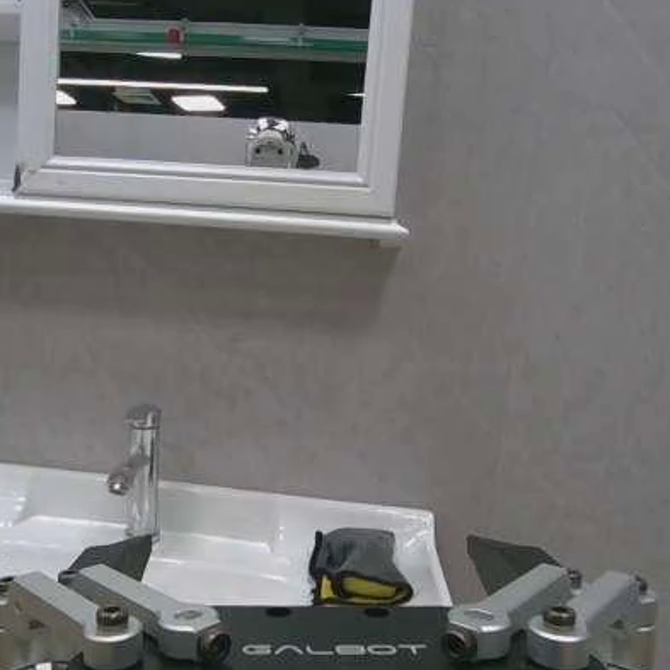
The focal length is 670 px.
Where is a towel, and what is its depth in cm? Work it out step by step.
Pixel: (358, 570)
Opposite edges: (309, 567), (398, 567)
Span in pixels = 398 - 309 = 89 px
Physical span ~ 11.2 cm
Distance from the camera = focal length * physical span / span in pixels = 670 * 11.2 / 89 = 84.3 cm
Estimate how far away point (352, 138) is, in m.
0.83
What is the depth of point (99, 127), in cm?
86.1
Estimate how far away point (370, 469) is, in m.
0.96
